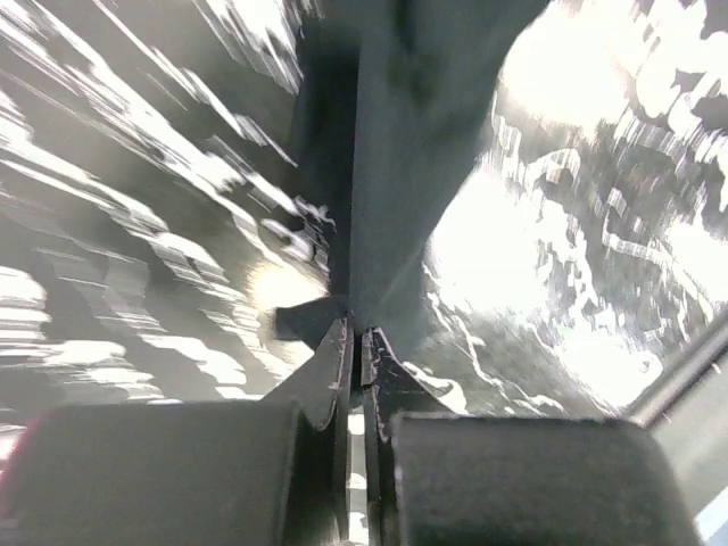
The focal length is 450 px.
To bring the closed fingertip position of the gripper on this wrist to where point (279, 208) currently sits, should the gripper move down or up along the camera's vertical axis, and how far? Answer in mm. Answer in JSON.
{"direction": "up", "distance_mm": 70}

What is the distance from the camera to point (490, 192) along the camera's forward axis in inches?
13.51

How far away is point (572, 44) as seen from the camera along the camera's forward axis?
0.328 meters

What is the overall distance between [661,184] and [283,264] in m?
0.311

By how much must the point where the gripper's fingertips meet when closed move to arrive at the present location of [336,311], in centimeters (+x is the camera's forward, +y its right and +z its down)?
(19.8, -2.1, 0.7)

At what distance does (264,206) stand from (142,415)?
0.303 metres

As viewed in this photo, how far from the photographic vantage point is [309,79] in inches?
12.30

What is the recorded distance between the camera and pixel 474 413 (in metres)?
0.379

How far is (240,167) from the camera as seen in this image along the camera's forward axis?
0.319 metres

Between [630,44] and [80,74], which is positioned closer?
[80,74]

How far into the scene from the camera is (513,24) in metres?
0.320

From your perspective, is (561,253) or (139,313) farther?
(561,253)

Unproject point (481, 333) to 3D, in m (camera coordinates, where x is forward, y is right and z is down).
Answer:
(0.366, 0.096, 0.047)

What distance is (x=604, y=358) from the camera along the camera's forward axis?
0.384 meters

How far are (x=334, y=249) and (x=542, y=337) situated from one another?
0.190 m

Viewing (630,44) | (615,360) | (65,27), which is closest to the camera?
(65,27)

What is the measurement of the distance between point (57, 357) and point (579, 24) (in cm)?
46.3

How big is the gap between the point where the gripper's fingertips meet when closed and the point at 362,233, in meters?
0.195

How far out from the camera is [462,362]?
0.369m

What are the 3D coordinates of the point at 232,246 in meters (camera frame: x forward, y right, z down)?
(0.329, -0.099, -0.023)

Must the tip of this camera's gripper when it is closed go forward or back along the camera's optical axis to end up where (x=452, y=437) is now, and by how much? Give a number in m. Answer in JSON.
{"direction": "back", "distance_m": 0.109}

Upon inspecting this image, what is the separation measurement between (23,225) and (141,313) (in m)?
0.099

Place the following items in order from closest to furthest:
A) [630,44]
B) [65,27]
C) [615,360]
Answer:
[65,27] < [630,44] < [615,360]

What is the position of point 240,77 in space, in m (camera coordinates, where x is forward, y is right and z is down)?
(0.307, -0.087, -0.139)

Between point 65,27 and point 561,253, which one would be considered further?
point 561,253

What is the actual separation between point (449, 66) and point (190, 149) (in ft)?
0.643

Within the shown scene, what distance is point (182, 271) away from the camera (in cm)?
32.8
